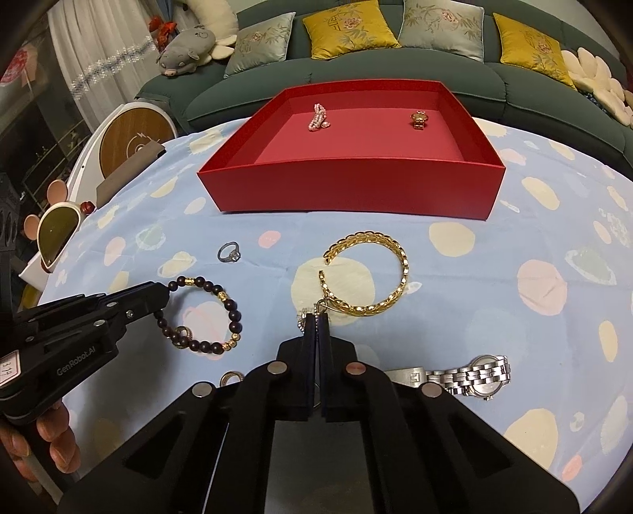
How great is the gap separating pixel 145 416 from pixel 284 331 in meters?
0.13

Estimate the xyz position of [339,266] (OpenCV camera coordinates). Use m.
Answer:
(0.015, 0.006, 0.159)

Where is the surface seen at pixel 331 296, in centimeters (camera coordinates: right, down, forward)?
(0.9, 2.4, 14.6)

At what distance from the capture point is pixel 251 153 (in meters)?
0.26

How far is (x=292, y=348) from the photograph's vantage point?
0.09m

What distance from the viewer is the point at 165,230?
0.24 metres

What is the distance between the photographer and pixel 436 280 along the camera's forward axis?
0.450 ft

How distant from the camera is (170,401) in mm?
121

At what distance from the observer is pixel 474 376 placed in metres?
0.10

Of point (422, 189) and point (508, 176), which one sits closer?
point (422, 189)

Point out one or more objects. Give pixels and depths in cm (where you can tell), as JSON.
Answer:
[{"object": "small gold charm", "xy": [418, 119], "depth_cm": 24.4}, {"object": "red box", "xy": [352, 190], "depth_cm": 16.7}, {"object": "gold chain bangle", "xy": [368, 273]}, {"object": "silver watch", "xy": [467, 378], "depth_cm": 9.6}]

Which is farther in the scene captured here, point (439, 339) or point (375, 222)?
point (375, 222)

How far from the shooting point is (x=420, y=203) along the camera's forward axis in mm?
160

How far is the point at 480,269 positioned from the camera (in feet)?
0.43

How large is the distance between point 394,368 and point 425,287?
5.2 centimetres

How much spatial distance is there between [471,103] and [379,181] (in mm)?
765

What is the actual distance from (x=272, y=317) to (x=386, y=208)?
0.363 feet

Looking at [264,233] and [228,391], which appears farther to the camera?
[264,233]
